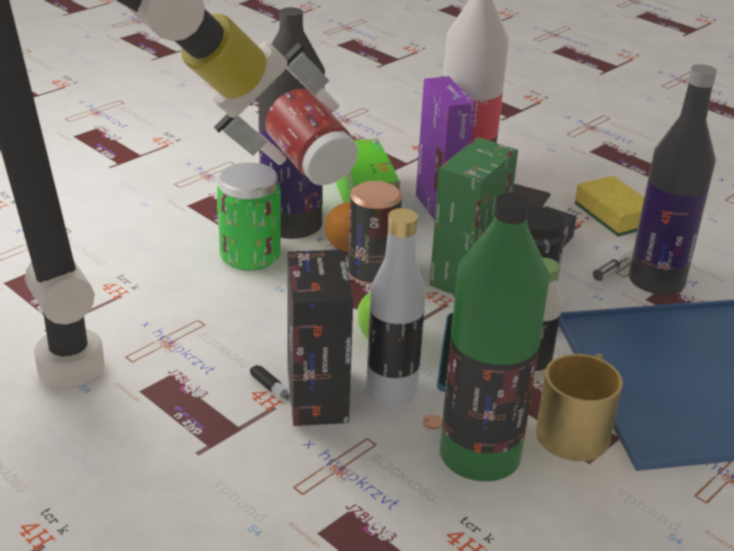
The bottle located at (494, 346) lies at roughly one hundred four centimetres from the camera.
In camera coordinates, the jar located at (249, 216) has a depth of one hundred forty centimetres.
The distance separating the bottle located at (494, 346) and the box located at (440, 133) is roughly fifty-three centimetres.
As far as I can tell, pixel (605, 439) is one hundred seventeen centimetres from the camera.
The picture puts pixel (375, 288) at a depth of one hundred seventeen centimetres.
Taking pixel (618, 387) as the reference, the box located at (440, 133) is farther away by thirty-five centimetres.
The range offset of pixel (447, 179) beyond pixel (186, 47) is twenty-five centimetres.
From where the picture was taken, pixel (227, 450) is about one hundred sixteen centimetres away.
